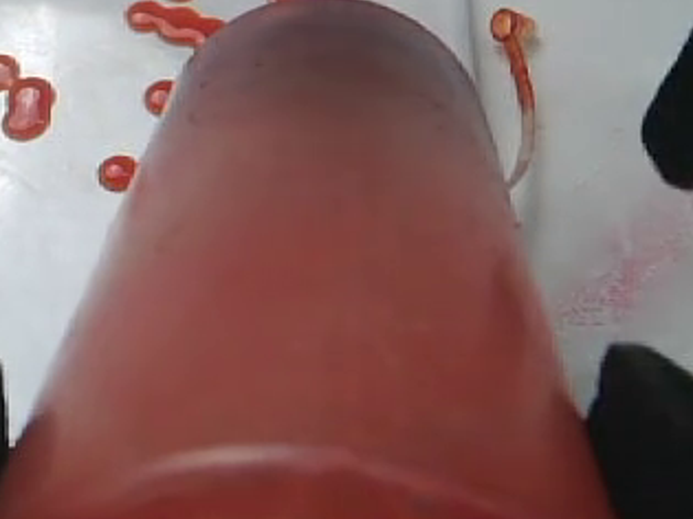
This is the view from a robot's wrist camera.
distance from camera to point column 661, row 392 - 10.3 cm
point column 491, row 23–point column 7, row 311 distance - 14.6 cm
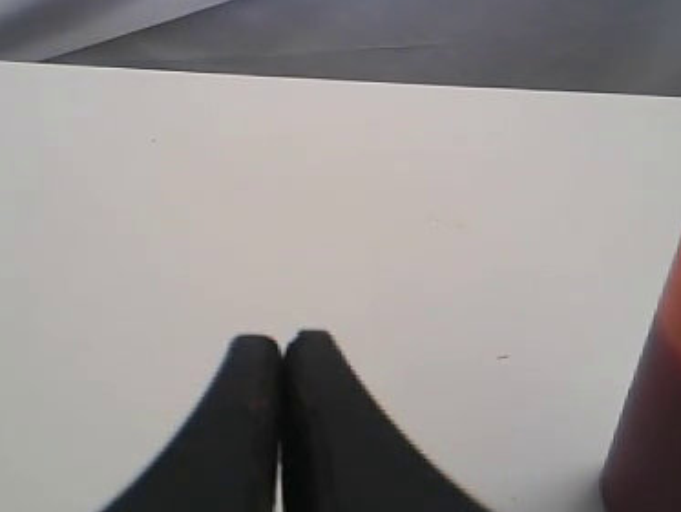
distance from camera to point column 422, row 386 - 39.7 cm
point column 261, row 266–point column 422, row 386 distance - 11.0 cm
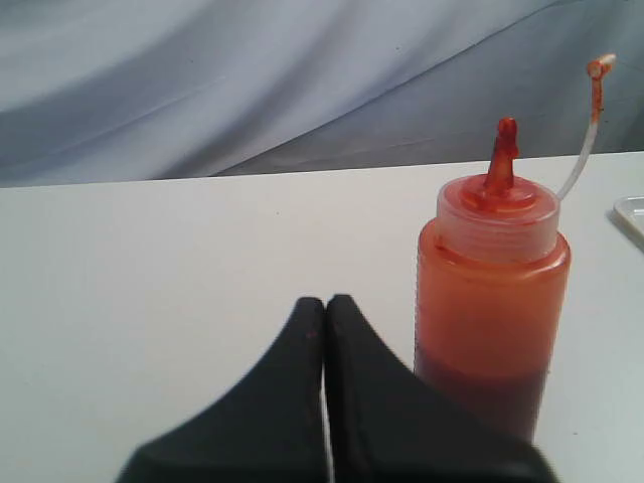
distance from camera to point column 118, row 400 - 34.9 cm
point column 115, row 330–point column 425, row 246 distance - 29.5 cm
